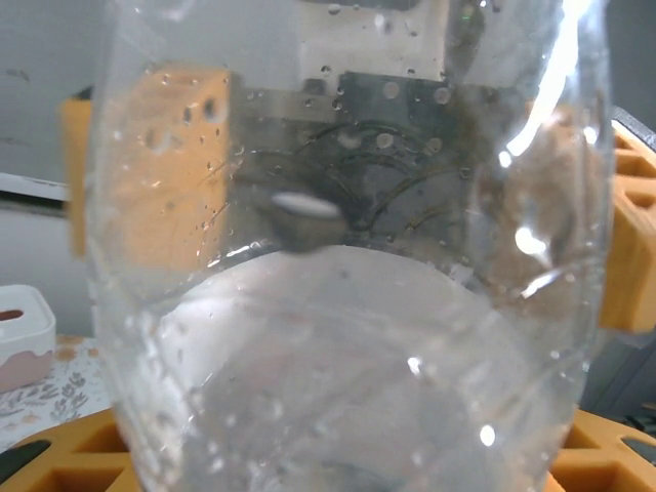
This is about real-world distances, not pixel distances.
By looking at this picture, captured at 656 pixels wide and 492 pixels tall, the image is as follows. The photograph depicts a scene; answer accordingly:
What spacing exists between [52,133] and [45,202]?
0.124 m

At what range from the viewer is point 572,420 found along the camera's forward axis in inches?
2.70

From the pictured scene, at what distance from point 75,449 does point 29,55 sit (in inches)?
27.32

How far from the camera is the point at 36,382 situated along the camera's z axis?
546mm

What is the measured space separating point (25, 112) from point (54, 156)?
70 millimetres

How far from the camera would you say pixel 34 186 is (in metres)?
0.635

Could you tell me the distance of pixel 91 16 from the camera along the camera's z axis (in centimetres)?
55.8

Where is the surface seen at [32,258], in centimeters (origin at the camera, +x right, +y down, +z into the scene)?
(-51.1, 2.2, 70.0)

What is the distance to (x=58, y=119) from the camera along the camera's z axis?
606mm

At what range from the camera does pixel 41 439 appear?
6.5cm

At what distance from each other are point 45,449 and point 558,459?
0.078 m

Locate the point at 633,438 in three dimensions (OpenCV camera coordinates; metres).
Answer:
(0.049, 0.030, 0.063)

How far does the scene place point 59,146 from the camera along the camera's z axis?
62.2 centimetres

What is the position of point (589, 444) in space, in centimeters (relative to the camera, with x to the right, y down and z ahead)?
(4.1, 3.0, 6.1)

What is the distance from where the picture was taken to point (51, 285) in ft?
2.384

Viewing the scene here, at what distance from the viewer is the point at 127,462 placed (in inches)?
2.36
